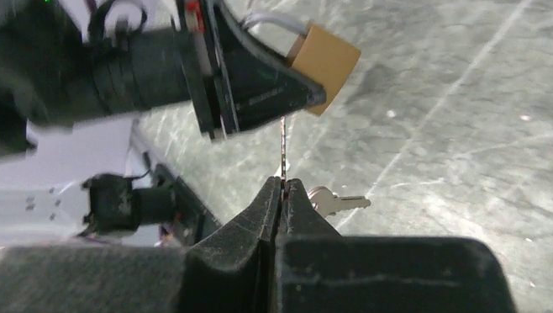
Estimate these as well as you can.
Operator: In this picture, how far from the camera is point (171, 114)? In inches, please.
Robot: I'd say 26.3 in.
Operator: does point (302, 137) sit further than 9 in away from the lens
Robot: yes
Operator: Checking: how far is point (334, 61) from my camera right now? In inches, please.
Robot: It's 11.3 in away.
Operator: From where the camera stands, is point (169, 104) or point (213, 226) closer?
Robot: It looks like point (169, 104) is nearer.
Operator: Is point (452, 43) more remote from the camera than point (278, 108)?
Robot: no
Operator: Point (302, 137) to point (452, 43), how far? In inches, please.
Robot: Just about 6.8 in.
